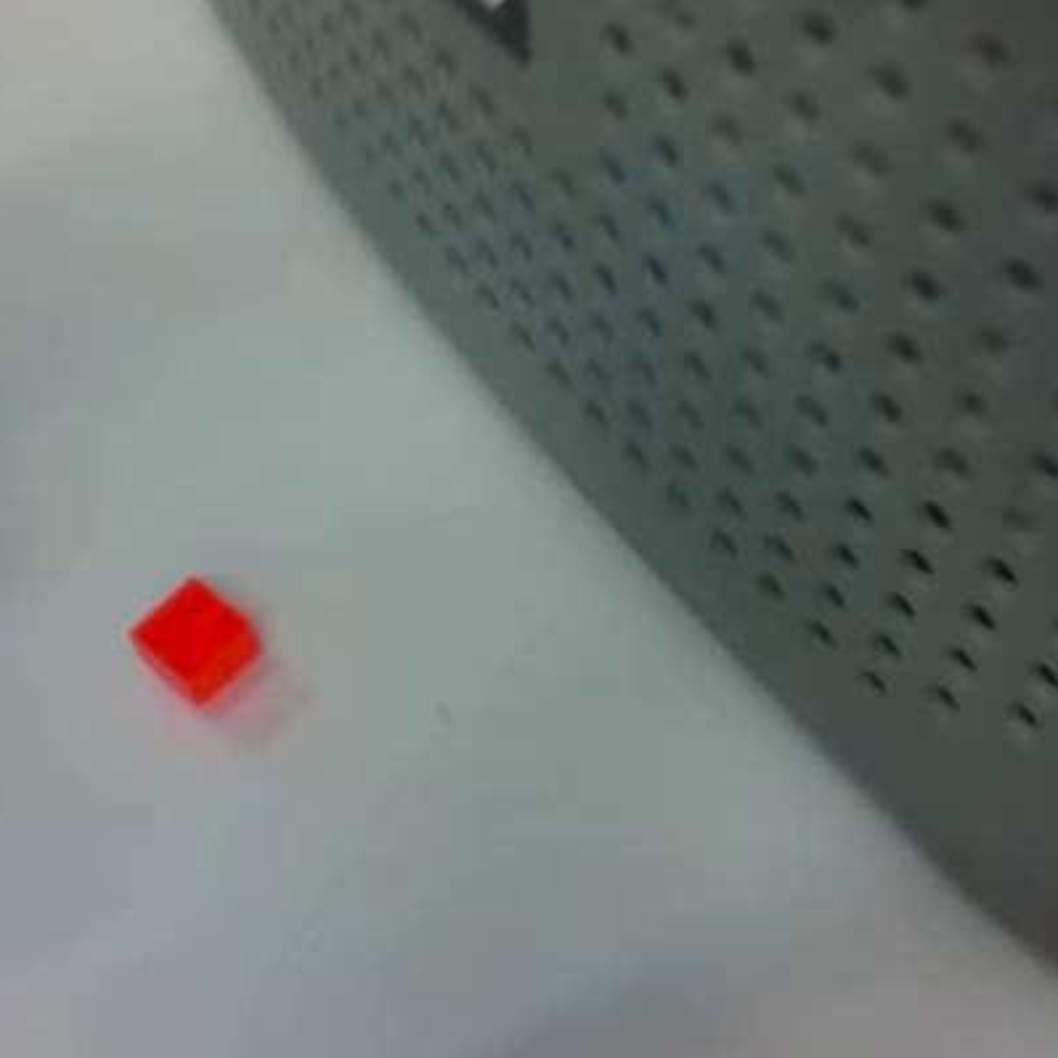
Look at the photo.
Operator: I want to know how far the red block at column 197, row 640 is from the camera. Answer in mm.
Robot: 274 mm.
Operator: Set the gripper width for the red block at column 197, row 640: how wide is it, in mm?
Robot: 18 mm.
